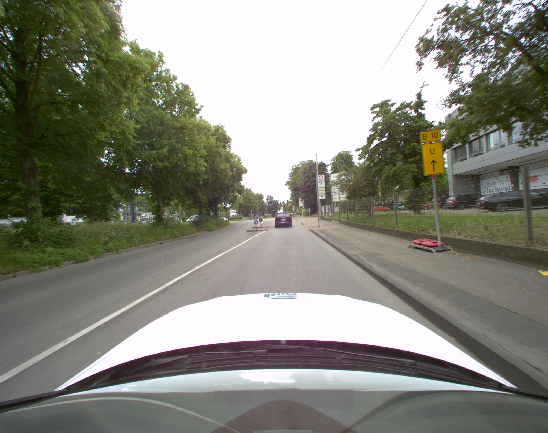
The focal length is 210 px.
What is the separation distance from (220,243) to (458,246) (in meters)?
10.3

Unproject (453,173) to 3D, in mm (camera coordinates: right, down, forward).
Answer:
(23556, -5507, 27525)

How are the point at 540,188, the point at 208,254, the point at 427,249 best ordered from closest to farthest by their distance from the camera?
the point at 540,188
the point at 427,249
the point at 208,254

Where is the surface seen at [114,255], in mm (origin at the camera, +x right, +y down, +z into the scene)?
(-7448, 1803, 9365)

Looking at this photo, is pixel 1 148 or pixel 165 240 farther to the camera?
pixel 165 240

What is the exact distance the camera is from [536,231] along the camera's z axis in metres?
4.70

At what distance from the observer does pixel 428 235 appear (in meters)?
6.96

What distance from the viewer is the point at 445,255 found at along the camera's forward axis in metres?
5.51

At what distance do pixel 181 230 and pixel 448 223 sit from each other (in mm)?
16609

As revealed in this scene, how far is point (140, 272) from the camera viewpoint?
19.7 ft

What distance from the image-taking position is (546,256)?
3.80 metres

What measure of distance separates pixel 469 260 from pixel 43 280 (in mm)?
10939

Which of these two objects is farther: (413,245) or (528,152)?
(528,152)

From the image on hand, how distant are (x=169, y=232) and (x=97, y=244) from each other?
5445mm

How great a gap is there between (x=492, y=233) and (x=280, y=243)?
25.9ft

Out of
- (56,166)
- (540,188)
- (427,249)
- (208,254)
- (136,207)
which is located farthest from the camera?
(136,207)

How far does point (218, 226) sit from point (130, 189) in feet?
37.0

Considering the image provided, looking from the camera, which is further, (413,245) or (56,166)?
(56,166)

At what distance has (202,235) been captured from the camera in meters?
17.5

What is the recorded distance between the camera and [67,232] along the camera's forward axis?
29.7ft

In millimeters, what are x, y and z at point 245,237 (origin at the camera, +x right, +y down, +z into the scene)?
(-2219, 1494, 13940)

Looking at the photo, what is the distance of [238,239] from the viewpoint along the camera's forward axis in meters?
13.0

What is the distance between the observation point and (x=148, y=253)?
30.6ft
